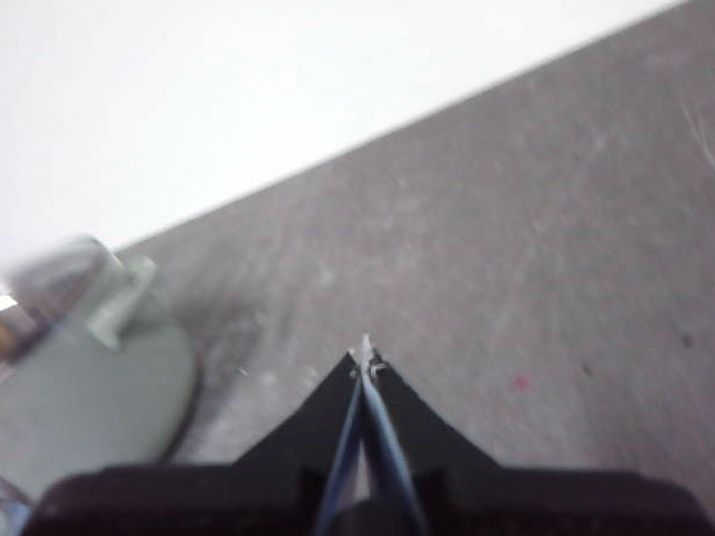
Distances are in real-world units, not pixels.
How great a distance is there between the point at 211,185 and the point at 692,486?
2.388 ft

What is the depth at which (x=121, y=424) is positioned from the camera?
34.9 centimetres

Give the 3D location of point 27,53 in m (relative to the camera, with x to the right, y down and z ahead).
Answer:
(-0.444, -0.289, 0.716)

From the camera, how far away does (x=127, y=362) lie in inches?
14.12

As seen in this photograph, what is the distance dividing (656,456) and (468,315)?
0.497ft

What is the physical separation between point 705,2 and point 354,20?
417mm

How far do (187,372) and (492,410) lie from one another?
0.235 metres

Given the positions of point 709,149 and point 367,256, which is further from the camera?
point 367,256

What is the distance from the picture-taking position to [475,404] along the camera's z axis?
0.305 meters

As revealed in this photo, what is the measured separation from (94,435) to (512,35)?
2.015 ft

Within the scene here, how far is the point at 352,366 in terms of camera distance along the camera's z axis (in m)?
0.117

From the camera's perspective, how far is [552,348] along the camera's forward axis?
1.021ft

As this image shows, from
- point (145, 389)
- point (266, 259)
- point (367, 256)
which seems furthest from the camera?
point (266, 259)

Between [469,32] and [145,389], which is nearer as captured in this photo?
[145,389]

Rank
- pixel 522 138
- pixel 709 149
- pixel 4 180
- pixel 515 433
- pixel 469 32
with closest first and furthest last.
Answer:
1. pixel 515 433
2. pixel 709 149
3. pixel 522 138
4. pixel 469 32
5. pixel 4 180

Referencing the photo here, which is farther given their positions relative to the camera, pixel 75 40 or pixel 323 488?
pixel 75 40

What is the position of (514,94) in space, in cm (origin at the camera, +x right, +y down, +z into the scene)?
(19.6, -21.7, 65.9)

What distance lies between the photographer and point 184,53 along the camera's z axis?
0.698 meters

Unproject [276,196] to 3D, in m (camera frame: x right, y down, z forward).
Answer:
(-0.116, -0.103, 0.763)

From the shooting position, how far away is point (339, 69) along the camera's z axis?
0.692 metres

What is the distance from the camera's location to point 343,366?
0.387ft

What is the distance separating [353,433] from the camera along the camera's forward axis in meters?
0.107

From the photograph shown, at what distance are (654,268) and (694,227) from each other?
0.142 feet
